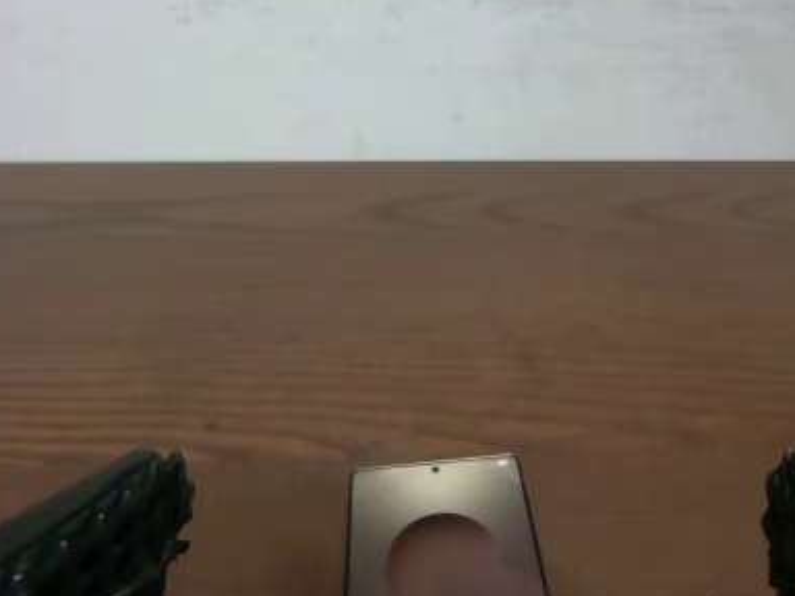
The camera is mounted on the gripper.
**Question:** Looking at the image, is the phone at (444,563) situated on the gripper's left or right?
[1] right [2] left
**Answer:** 2

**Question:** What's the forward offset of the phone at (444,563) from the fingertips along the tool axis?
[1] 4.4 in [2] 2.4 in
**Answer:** 1

